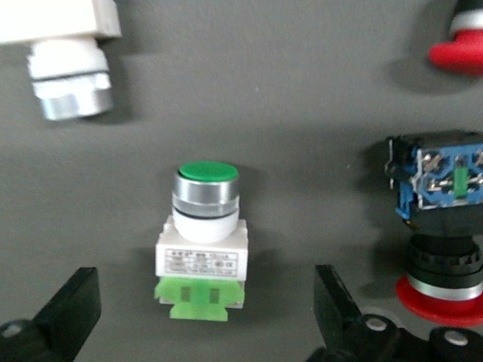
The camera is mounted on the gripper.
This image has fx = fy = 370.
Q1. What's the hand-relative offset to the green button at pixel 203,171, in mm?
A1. left by 1 millimetre, up by 55 millimetres, back by 8 millimetres

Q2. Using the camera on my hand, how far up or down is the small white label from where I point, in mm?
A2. up by 19 millimetres

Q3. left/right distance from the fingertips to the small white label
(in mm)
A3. left by 10 millimetres

